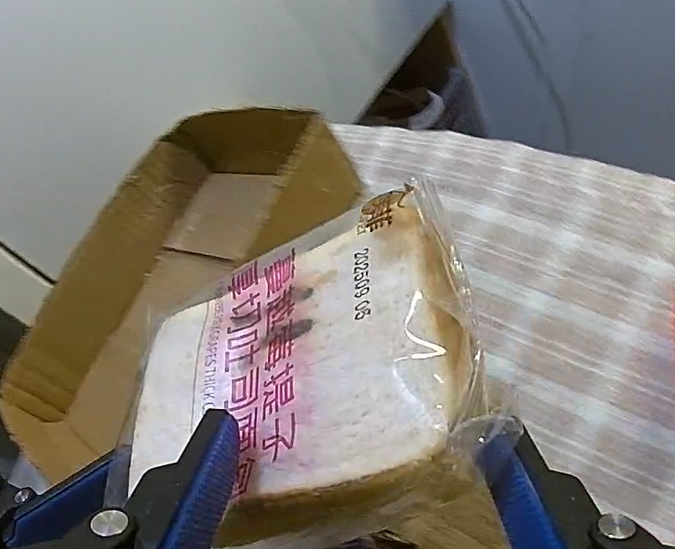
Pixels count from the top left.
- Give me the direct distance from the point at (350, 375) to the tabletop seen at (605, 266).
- 17.1 cm
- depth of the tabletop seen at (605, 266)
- 22.6 cm
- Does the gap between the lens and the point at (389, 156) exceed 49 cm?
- no
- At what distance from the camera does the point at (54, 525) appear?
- 13.3 cm
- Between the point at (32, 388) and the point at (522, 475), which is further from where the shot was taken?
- the point at (32, 388)
